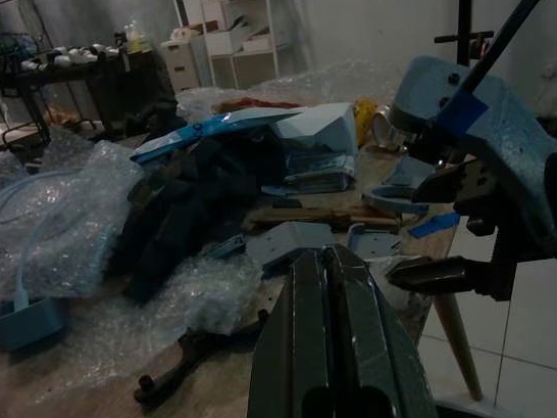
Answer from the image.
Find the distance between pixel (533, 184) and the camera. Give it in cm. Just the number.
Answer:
20.6
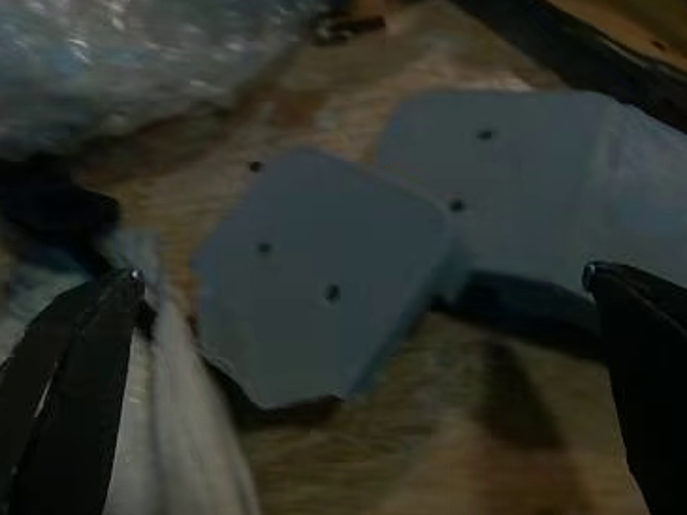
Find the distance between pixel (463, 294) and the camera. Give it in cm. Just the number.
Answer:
14.7
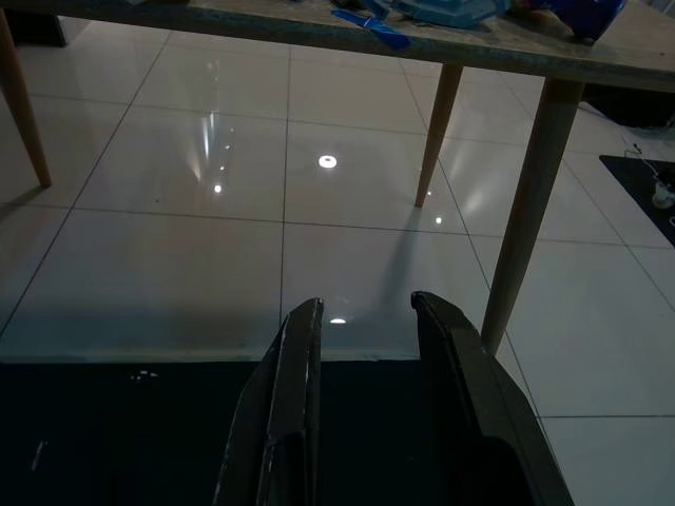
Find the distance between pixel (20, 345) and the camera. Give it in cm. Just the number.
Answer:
86.2
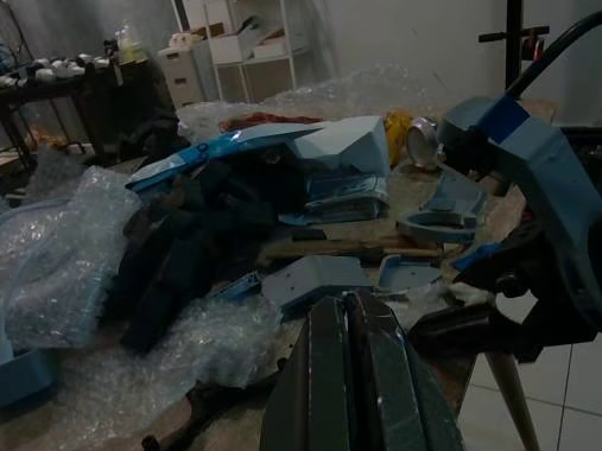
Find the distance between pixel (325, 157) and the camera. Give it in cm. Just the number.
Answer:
49.1
